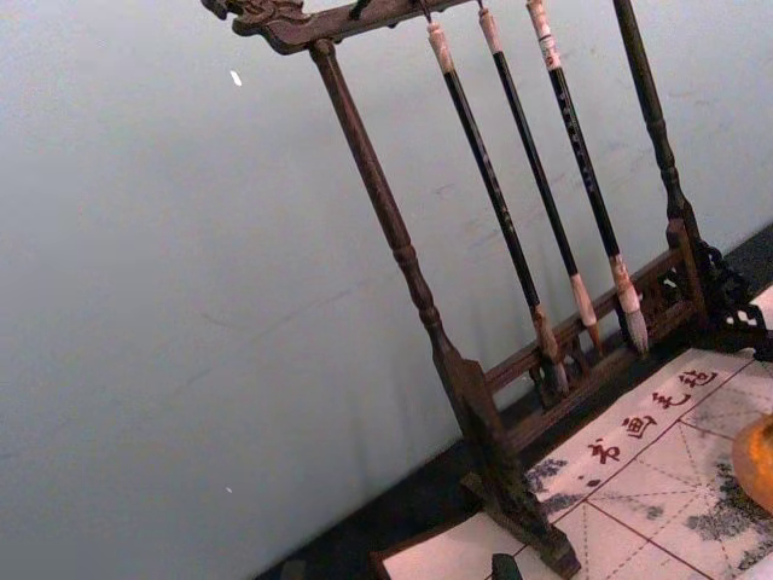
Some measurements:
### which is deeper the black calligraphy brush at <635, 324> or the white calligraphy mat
Between the black calligraphy brush at <635, 324> and the white calligraphy mat, the one lying at greater depth is the black calligraphy brush.

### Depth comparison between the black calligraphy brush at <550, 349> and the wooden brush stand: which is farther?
Measured from the camera, the farther of the black calligraphy brush at <550, 349> and the wooden brush stand is the wooden brush stand.

